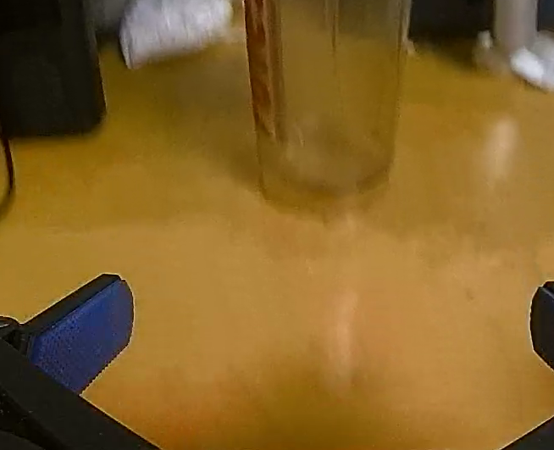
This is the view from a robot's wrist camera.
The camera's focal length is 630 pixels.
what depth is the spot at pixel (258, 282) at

Looking through the camera, the spot at pixel (258, 282) is about 29.0cm away.

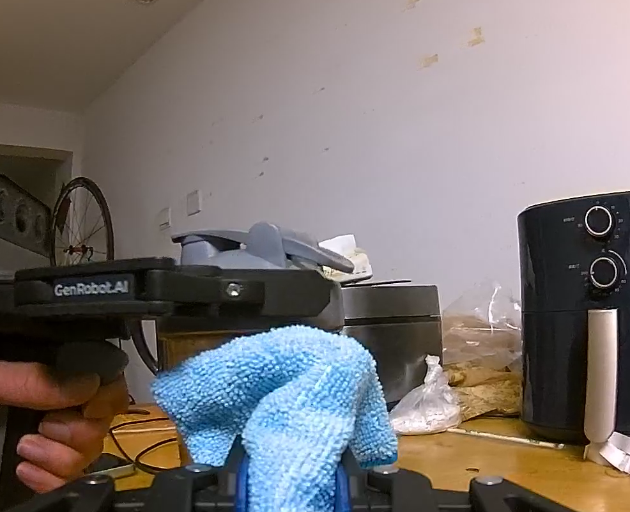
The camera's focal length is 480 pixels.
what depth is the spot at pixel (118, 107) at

Looking through the camera, the spot at pixel (118, 107) is about 238.0cm away.

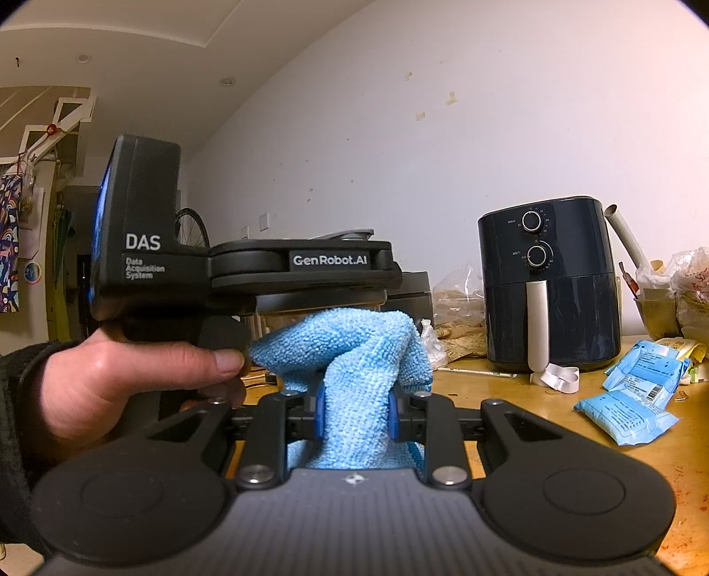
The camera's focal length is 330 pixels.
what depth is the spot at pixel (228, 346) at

Looking through the camera, the spot at pixel (228, 346) is about 17.2cm away.

